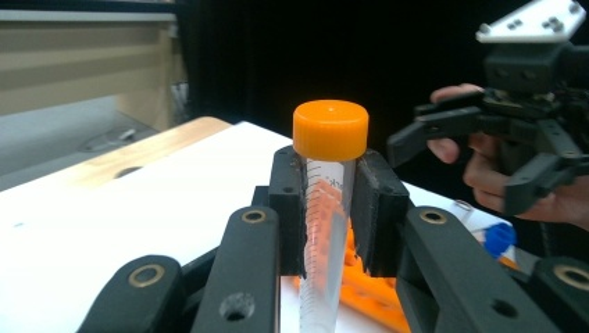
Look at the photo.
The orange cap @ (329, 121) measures 0.02 metres across.
